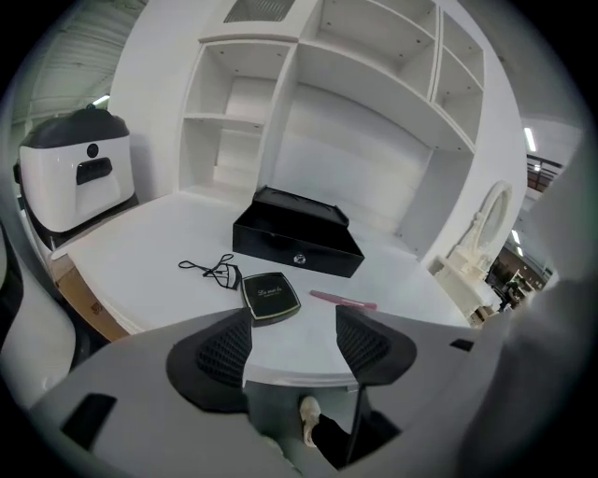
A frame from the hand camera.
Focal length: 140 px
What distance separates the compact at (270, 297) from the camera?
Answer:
About 0.158m.
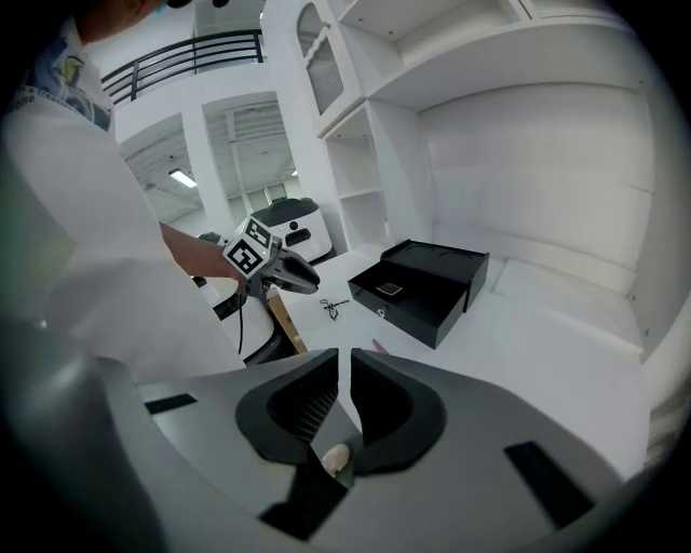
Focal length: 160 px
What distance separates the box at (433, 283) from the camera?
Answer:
About 0.335m.
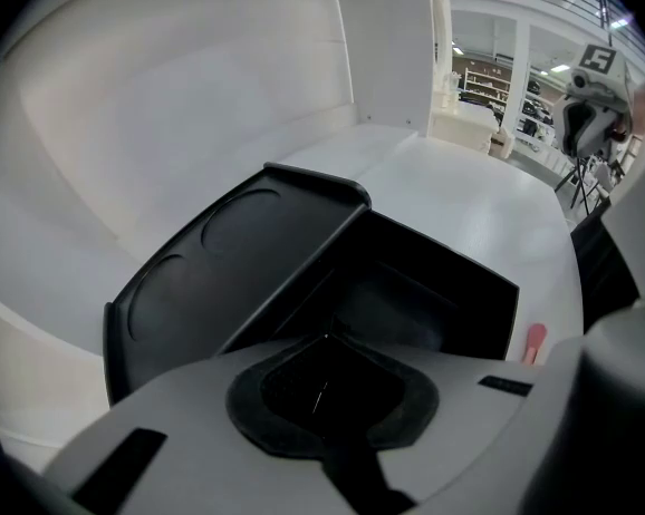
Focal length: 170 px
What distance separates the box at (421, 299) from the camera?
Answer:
About 0.133m.
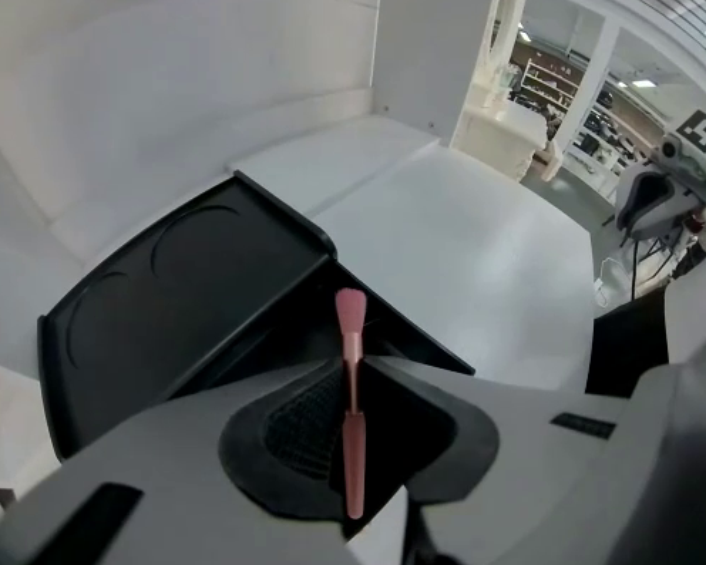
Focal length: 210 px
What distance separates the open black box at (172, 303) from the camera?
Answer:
About 0.120m.
